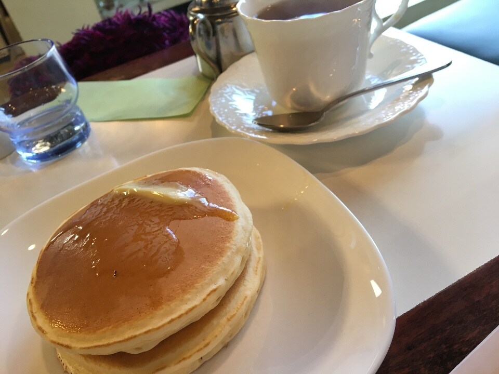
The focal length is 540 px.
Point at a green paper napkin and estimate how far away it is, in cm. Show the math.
Pixel: (140, 97)
Opposite edges: (78, 103), (206, 90)
Apparent span = sqrt((206 - 78)^2 + (103 - 90)^2) = 129 px
Real span: about 10.4 cm
Distance = focal length * real span / apparent span = 540 * 10.4 / 129 = 43.5 cm
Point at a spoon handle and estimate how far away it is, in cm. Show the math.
Pixel: (393, 81)
Opposite edges: (322, 110), (451, 61)
Apparent span = sqrt((451 - 322)^2 + (110 - 61)^2) = 138 px
Real span: about 8.7 cm
Distance = focal length * real span / apparent span = 540 * 8.7 / 138 = 34.0 cm
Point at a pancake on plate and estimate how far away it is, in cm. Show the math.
Pixel: (141, 263)
Opposite edges: (35, 326), (242, 202)
Apparent span = sqrt((242 - 35)^2 + (326 - 202)^2) = 241 px
Real span: about 11.4 cm
Distance = focal length * real span / apparent span = 540 * 11.4 / 241 = 25.5 cm
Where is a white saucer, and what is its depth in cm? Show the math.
Pixel: (341, 121)
Opposite edges: (210, 110), (430, 85)
Apparent span = sqrt((430 - 210)^2 + (110 - 85)^2) = 221 px
Real span: about 14.5 cm
Distance = focal length * real span / apparent span = 540 * 14.5 / 221 = 35.4 cm
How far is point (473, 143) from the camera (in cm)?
31.8
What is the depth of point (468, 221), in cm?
27.5
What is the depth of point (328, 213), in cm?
27.3
